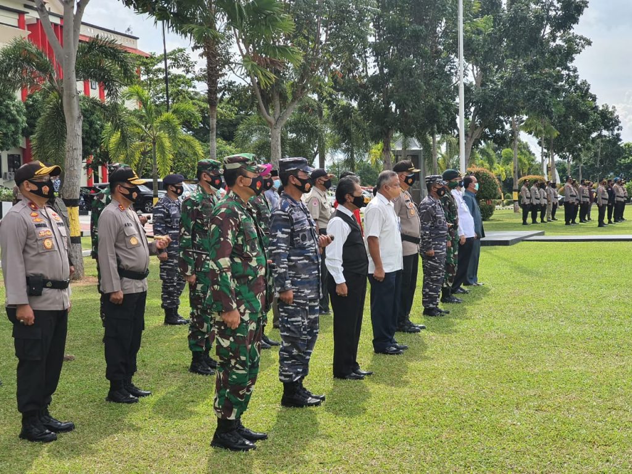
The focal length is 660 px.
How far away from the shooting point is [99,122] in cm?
4378

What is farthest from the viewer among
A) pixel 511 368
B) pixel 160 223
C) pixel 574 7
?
pixel 574 7

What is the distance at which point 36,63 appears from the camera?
16.0 m

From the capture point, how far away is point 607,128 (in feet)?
136

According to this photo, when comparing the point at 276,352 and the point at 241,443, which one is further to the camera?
the point at 276,352

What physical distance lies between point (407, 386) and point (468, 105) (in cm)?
2627

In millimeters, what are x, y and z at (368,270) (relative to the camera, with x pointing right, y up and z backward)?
(536, -335, -6652)

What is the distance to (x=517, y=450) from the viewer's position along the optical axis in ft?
13.7

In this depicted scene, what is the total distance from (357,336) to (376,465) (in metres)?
2.09

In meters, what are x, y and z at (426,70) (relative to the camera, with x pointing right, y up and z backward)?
(4.72, 7.15, -28.05)

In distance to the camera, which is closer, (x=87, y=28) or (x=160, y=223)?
(x=160, y=223)

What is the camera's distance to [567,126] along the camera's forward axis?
117 ft

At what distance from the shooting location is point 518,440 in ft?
14.1

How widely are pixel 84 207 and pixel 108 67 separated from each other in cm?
2282

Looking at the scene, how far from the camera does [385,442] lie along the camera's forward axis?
438 cm

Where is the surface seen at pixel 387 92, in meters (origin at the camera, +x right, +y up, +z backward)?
(3.03, 6.07, -27.61)

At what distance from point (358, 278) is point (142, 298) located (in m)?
1.88

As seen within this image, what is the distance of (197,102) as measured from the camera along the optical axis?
37.0m

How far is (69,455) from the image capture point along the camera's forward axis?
14.1 feet

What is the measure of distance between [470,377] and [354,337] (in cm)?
108

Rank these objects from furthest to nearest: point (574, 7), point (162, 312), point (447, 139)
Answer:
1. point (447, 139)
2. point (574, 7)
3. point (162, 312)

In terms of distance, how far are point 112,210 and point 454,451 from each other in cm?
321

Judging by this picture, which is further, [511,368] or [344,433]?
[511,368]
